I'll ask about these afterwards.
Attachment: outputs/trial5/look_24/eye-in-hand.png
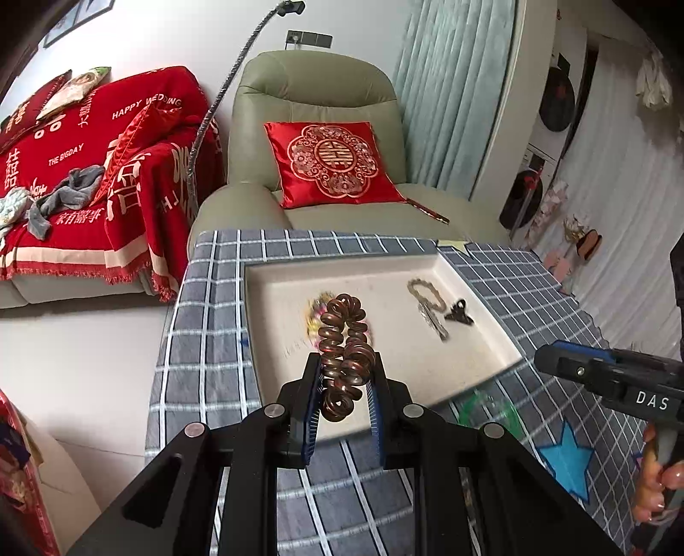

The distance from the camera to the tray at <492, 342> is 30.5 cm.
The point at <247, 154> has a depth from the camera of 82.8 cm.
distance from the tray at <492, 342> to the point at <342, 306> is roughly 26.8 cm
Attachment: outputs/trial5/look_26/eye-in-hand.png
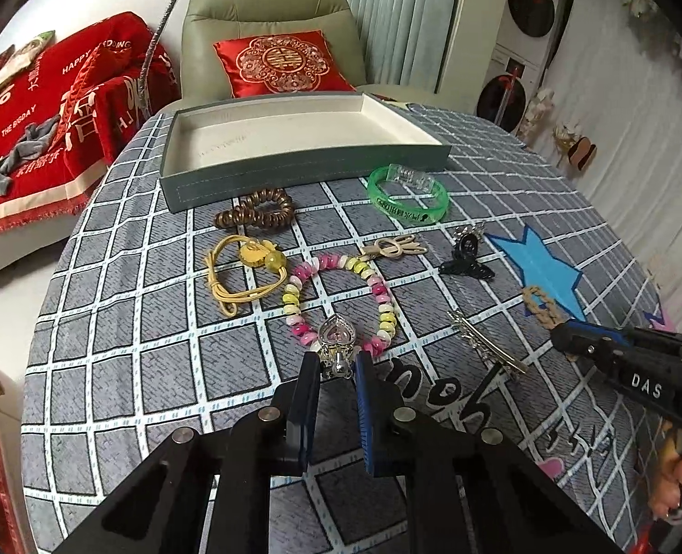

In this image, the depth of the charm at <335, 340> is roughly 14.4 cm.
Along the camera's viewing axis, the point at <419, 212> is 21.4 cm out.
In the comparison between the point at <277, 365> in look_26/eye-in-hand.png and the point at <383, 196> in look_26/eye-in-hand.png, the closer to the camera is the point at <277, 365> in look_26/eye-in-hand.png.
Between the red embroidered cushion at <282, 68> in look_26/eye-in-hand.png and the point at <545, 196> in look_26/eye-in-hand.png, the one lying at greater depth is the red embroidered cushion at <282, 68> in look_26/eye-in-hand.png.
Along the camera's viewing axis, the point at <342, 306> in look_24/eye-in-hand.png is 13.2 cm out.
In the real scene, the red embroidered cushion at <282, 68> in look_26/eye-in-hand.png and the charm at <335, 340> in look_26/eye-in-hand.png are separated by 92.1 cm, point to point.
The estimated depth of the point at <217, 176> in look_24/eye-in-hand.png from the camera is 110.7 cm.
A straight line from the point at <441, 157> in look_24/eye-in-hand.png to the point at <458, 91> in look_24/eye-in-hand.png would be 33.0 cm long.
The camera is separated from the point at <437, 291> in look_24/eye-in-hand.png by 36.2 cm.
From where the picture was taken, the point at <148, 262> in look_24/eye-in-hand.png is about 64.2 cm away.
